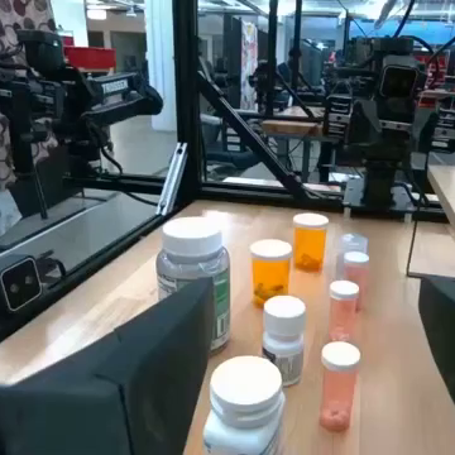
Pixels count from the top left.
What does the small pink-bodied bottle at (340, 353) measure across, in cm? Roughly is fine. ~2 cm
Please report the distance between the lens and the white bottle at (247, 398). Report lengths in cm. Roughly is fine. ~21 cm
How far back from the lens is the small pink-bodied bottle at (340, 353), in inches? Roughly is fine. ~11 in
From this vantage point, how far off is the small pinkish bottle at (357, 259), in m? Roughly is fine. ~0.42 m
